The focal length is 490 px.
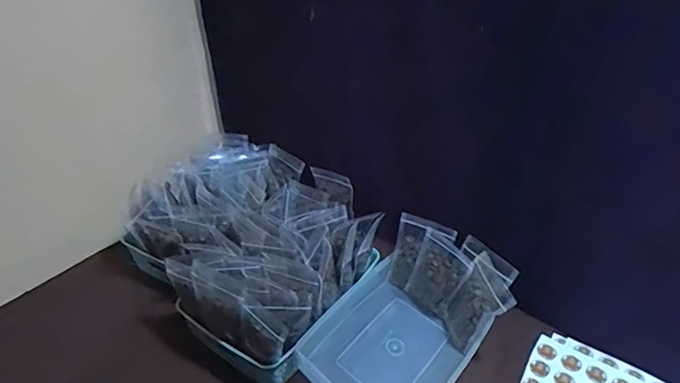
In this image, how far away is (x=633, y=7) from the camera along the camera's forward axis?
72.4 centimetres

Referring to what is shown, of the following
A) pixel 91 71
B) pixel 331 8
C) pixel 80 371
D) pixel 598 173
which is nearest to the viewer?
pixel 91 71

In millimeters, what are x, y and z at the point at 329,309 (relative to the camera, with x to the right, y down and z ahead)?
(-18, 195, 807)

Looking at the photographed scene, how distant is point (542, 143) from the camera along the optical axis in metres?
0.828

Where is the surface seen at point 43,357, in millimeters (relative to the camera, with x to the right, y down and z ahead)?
(-551, 308, 903)

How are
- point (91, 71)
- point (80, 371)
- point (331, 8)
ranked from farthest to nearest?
point (331, 8) → point (80, 371) → point (91, 71)

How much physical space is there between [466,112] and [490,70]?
0.270 ft

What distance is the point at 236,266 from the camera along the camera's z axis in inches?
31.35

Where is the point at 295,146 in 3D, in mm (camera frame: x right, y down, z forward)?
(-106, -106, 1149)

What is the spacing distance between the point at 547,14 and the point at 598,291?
1.551 ft

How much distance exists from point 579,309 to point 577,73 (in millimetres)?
404

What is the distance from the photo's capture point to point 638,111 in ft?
2.529

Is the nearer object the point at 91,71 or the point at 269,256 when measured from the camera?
the point at 91,71

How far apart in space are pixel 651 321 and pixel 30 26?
0.922 m

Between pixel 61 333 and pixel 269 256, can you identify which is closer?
pixel 269 256

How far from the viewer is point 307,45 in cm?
101.1

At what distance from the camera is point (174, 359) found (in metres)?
0.921

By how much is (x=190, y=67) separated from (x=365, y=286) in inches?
27.35

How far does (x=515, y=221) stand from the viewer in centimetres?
87.8

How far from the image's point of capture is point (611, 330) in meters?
0.833

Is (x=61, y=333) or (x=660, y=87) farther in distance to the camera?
(x=61, y=333)

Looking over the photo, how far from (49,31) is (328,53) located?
0.743m

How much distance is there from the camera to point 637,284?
810 millimetres
